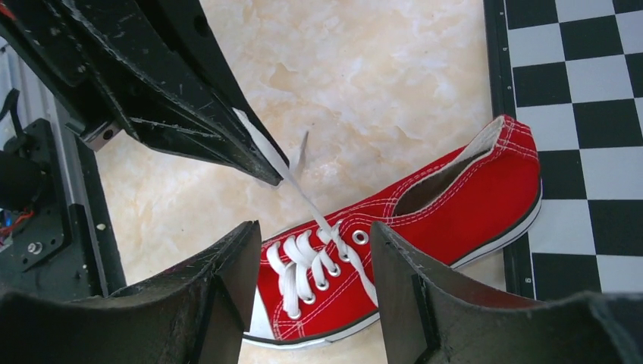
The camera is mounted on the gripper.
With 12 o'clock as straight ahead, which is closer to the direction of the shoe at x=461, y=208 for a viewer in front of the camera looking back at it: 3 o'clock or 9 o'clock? 9 o'clock
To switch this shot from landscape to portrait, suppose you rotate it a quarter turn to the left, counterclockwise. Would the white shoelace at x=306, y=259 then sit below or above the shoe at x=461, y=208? below
